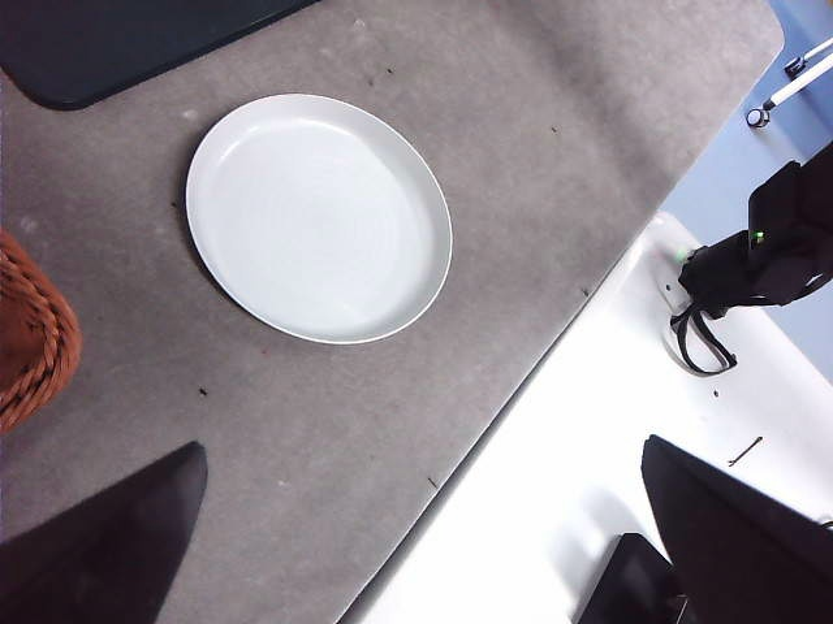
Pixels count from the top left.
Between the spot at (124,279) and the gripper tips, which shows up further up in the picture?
the spot at (124,279)
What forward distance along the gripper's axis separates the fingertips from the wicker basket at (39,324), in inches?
approx. 5.9 inches
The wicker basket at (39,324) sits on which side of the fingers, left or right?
left
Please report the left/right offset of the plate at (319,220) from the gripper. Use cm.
left: 7.7 centimetres
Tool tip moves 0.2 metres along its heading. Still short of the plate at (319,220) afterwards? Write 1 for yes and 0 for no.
1
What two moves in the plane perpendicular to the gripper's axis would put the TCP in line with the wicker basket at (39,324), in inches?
left: 7.1 inches, down: 1.2 inches
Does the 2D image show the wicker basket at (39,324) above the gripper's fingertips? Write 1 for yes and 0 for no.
1
